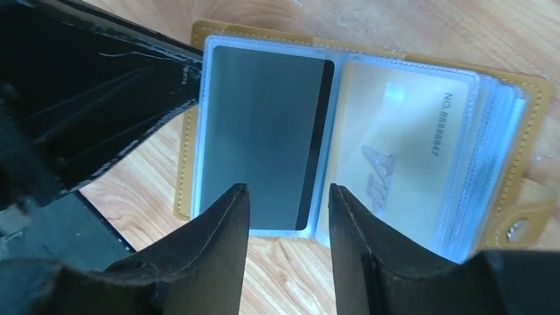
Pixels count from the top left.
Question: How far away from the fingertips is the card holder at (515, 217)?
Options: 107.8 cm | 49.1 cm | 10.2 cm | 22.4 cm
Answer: 10.2 cm

